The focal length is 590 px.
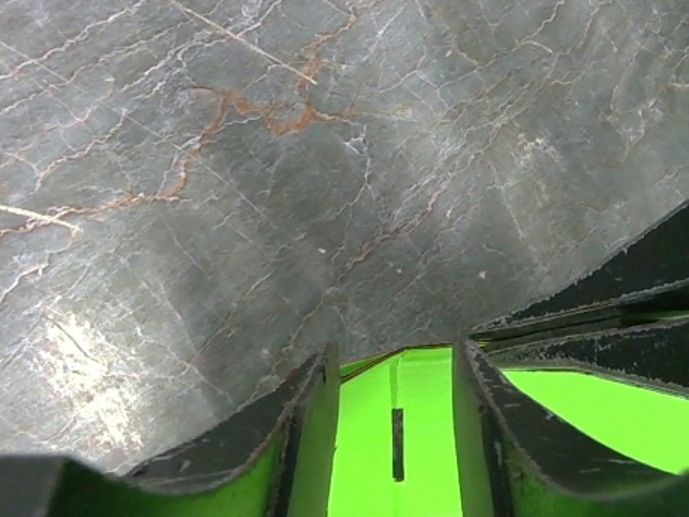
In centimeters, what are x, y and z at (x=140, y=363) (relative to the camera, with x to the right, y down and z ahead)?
(-6.4, 3.3, 19.2)

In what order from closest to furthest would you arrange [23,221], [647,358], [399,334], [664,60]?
[647,358] → [23,221] → [399,334] → [664,60]

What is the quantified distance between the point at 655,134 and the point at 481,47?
8.8 cm

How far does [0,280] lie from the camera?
0.599 feet

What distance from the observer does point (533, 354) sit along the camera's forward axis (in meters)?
0.139

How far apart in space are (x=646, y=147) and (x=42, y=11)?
0.226 meters

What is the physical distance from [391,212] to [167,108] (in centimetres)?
8.1

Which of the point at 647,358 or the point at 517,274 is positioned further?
the point at 517,274

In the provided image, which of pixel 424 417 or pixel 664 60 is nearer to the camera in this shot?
pixel 424 417

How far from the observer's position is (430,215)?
216 mm

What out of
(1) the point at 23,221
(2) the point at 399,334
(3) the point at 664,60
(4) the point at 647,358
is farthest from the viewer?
(3) the point at 664,60

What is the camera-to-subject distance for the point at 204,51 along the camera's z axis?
0.196 metres

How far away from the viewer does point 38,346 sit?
7.28 inches

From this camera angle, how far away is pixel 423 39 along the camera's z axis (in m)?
0.214

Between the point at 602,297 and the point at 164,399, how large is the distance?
0.140m

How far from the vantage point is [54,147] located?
18.6 cm

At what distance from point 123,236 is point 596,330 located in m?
0.142

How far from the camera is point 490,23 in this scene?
22.1 centimetres

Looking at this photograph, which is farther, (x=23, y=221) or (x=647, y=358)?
(x=23, y=221)

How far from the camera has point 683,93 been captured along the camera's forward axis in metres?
0.245

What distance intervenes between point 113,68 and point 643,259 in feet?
0.533

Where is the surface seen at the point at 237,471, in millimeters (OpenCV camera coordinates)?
(-13, 26, 71)

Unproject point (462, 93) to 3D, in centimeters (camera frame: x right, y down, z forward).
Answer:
(4.4, -6.1, 21.8)
